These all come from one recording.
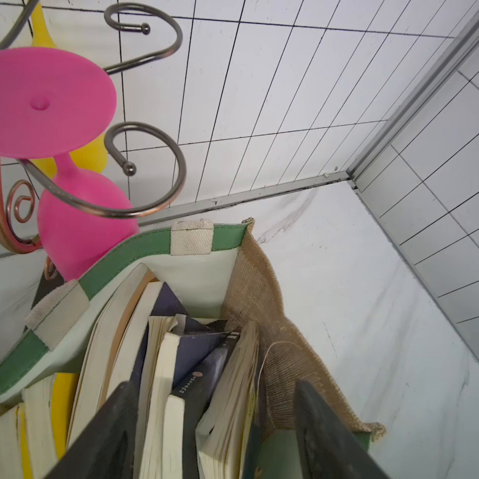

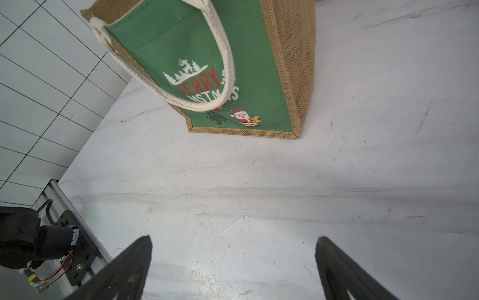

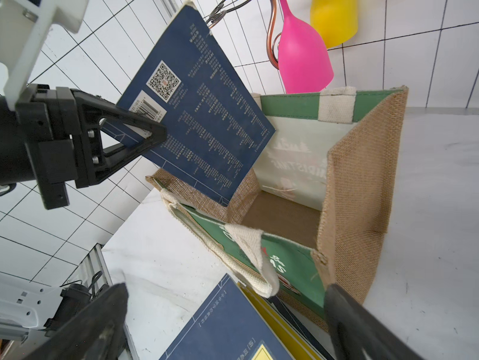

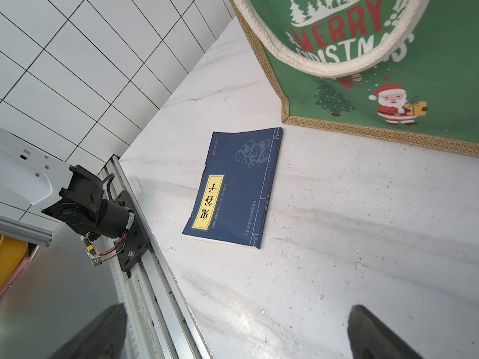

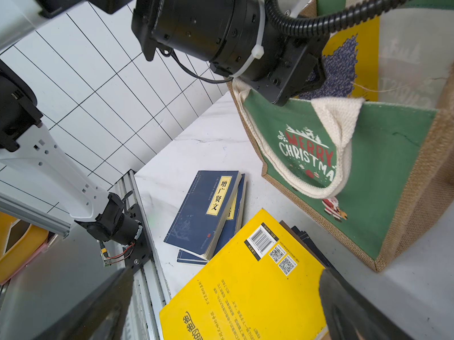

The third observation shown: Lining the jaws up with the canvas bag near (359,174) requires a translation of 135mm to the right and 1mm up.
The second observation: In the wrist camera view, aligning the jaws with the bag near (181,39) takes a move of 61mm to the left and 108mm up.
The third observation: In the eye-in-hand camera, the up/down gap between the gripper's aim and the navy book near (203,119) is 44mm up.
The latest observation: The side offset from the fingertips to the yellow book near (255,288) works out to 35mm to the right.
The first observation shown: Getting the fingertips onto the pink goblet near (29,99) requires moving 88mm to the left, 86mm up and 83mm forward.
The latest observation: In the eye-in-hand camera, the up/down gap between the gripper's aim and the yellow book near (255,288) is 135mm down.
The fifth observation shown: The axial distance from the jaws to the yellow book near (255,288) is 84mm.
